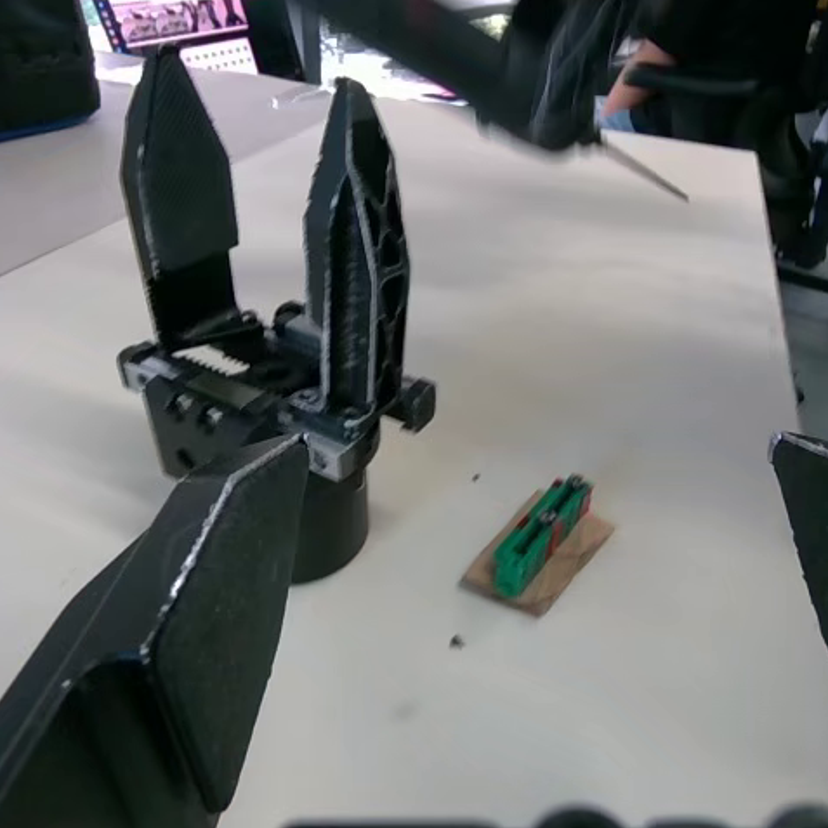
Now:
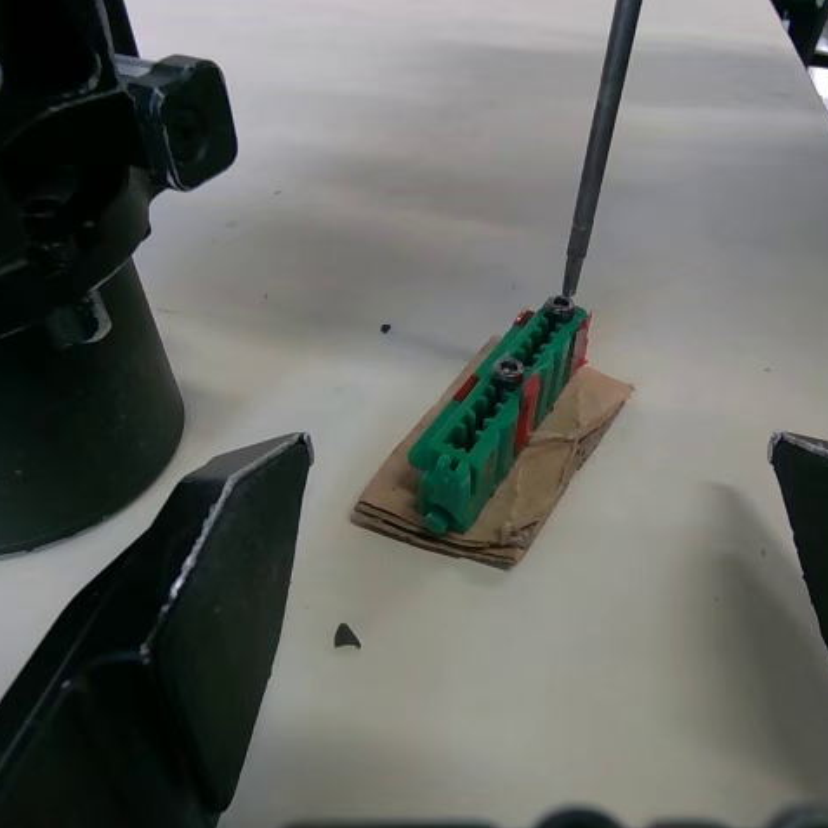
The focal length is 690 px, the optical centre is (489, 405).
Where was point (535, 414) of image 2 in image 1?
[558, 538]
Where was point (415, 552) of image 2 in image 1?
[493, 605]
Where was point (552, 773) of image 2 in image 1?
[551, 711]
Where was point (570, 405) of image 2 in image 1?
[577, 535]
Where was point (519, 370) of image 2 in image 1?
[553, 514]
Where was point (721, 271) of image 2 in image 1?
[682, 455]
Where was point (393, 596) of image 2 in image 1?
[479, 625]
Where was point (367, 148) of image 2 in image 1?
[466, 345]
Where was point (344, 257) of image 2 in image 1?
[453, 427]
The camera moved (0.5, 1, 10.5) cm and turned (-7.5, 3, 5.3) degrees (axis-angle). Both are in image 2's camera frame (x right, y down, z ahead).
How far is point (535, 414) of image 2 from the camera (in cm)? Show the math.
Same point in image 1: (558, 538)
Lens distortion: small
Corrected for the turn = (558, 538) rotated by (7.5, -3, -5.3) degrees = (528, 441)
Shift in y = 441 - 414 = 27 px
Pixels from centre = 441 - 405 = 36 px
Depth = (focal length × move down - pixels from centre × move ahead) / shift = (690 × 1 - 36 × 10.5) / 27 = (690 - 378) / 27 = 312 / 27 = 11.6 cm
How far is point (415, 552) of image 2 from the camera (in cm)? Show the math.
Same point in image 1: (493, 605)
Lens distortion: small
Corrected for the turn = (493, 605) rotated by (7.5, -3, -5.3) degrees = (471, 511)
Shift in x = 471 - 415 = 56 px
Pixels from centre = 471 - 489 = -18 px
Depth = (focal length × move right - pixels from centre × move ahead) / shift = (690 × 0.5 - (-18) × 10.5) / 56 = (345 - (-189)) / 56 = 534 / 56 = 9.5 cm
